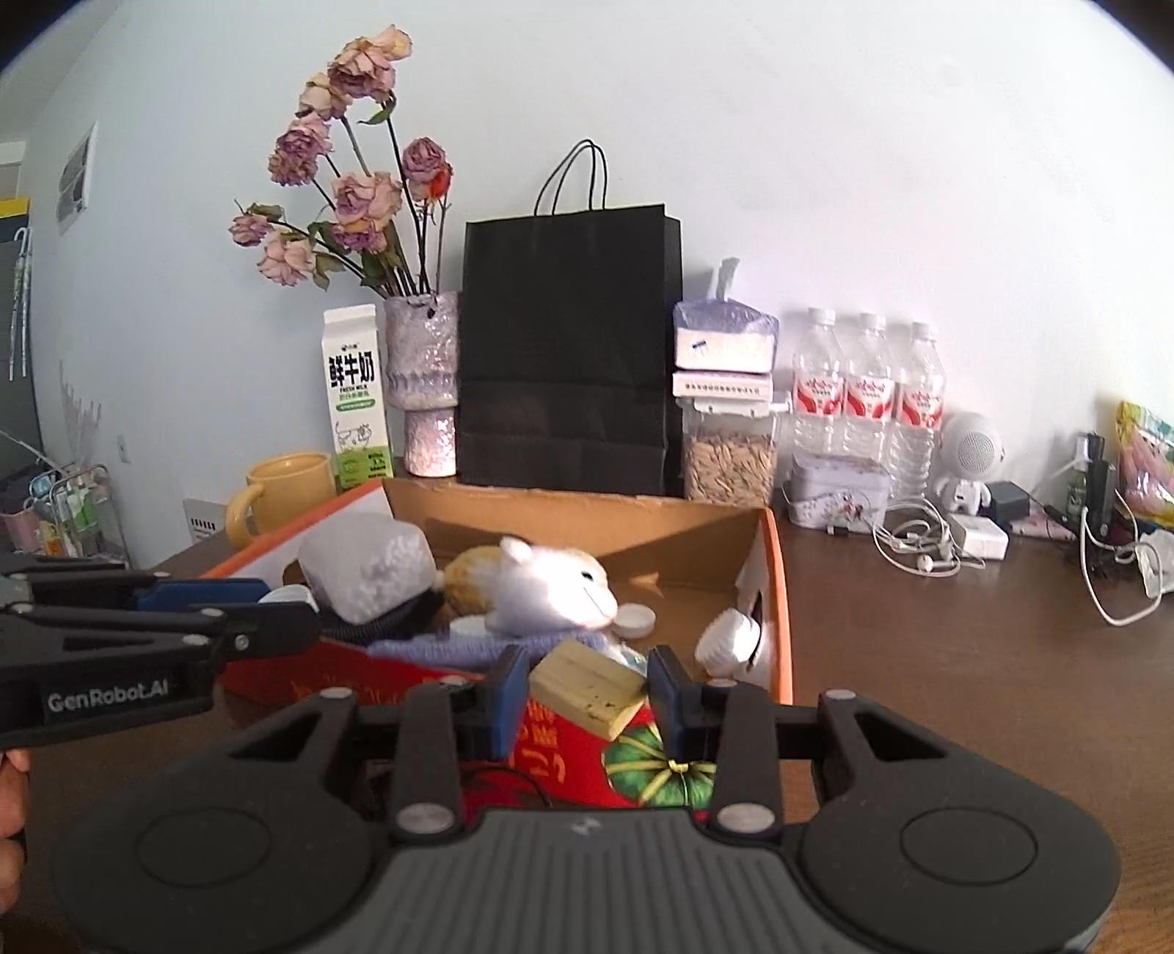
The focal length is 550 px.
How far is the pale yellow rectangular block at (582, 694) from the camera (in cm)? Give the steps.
Real span ~ 1.9 cm
Edge pixels: (568, 721), (604, 656)
Span in the image = sqrt((604 - 568)**2 + (721 - 656)**2) = 74 px
Depth = focal length * real span / span in the image = 550 * 1.9 / 74 = 14.1 cm
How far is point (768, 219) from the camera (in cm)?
54.4
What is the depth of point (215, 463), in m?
1.031
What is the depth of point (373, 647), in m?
0.219
